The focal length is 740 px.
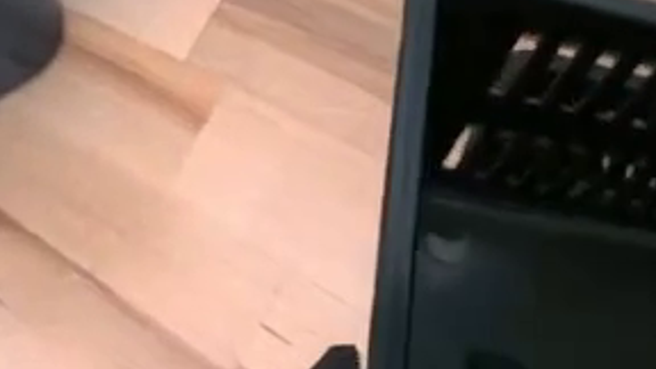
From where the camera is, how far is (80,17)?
343 mm

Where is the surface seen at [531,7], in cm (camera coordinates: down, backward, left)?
(-2.7, -11.6, -3.2)

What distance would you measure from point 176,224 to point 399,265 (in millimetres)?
208

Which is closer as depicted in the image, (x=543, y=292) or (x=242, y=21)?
(x=543, y=292)

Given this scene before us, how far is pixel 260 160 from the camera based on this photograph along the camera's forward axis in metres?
0.284

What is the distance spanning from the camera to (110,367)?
0.279 metres

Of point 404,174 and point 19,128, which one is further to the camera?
point 19,128

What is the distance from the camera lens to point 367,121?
0.272 metres

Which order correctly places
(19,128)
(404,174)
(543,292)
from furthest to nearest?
(19,128) > (543,292) > (404,174)

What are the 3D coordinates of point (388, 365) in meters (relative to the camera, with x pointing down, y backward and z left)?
(0.022, -0.086, -0.007)

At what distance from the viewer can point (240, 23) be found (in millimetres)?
309

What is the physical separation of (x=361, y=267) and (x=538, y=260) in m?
0.096

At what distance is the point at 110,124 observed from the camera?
0.317 meters

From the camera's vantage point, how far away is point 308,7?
0.298 meters

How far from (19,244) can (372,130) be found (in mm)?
160

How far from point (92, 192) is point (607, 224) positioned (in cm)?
21.3

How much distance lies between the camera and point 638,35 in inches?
4.63

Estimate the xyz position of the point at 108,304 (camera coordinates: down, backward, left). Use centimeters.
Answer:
(4.7, -28.8, 8.6)

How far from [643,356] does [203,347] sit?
158mm

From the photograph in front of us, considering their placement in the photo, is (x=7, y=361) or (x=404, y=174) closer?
(x=404, y=174)

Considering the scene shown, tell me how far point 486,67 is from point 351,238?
0.453 feet

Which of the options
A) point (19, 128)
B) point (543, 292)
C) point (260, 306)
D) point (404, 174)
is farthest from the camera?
point (19, 128)

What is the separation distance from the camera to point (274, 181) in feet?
0.915
